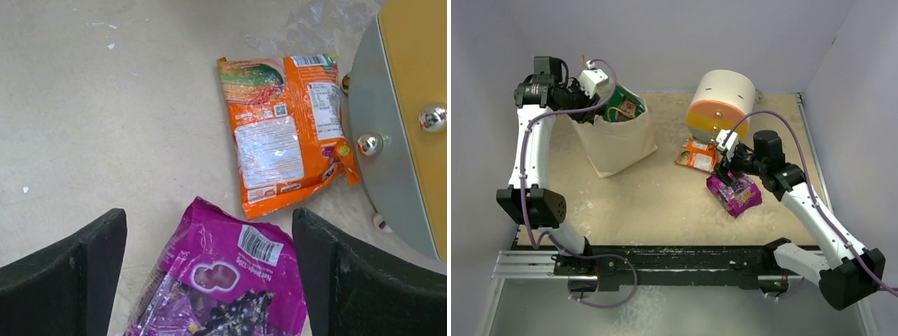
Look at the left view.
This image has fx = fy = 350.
[INFO] distance from camera to the purple packet at (223, 317): 0.277 m
[INFO] est. distance the point at (188, 175) to the orange packet at (282, 132): 0.101 m
[INFO] camera-to-orange packet at (282, 132) distance: 0.346 m
[INFO] the point at (6, 68) camera depth: 0.335 m
